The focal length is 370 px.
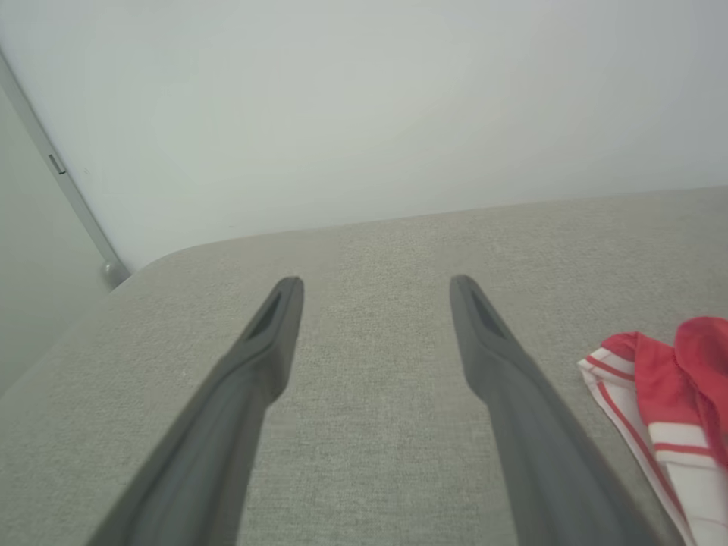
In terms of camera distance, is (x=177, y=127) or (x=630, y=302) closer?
(x=630, y=302)

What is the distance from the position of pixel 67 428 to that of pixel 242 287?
0.17 m

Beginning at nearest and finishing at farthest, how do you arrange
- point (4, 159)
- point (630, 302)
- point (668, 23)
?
1. point (630, 302)
2. point (668, 23)
3. point (4, 159)

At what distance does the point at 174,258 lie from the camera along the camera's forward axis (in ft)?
1.67

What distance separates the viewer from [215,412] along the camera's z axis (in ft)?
0.22

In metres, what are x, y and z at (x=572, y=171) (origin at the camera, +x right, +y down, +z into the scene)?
(0.353, -0.174, 0.598)

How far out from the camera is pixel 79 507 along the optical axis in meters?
0.22

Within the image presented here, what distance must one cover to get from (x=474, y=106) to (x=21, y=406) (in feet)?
2.10

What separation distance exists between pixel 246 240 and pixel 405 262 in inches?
9.69

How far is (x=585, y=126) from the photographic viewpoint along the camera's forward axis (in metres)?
0.56

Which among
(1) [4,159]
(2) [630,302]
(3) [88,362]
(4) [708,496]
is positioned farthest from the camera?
(1) [4,159]

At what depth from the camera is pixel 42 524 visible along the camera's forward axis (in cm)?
21.6

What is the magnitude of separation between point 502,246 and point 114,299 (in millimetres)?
436

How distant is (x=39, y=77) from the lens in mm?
638

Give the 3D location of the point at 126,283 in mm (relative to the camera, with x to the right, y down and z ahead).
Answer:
(-299, 13, 485)

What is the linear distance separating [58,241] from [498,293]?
0.80m

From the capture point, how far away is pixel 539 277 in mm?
303

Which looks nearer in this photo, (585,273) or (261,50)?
(585,273)

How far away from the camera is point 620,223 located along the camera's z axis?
35.6 centimetres

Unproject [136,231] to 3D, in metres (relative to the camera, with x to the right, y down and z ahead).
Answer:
(-0.471, -0.087, 0.794)

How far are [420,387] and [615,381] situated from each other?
0.11 m

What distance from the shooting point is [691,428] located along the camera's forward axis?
15.1cm

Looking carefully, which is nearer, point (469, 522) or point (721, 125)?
point (469, 522)
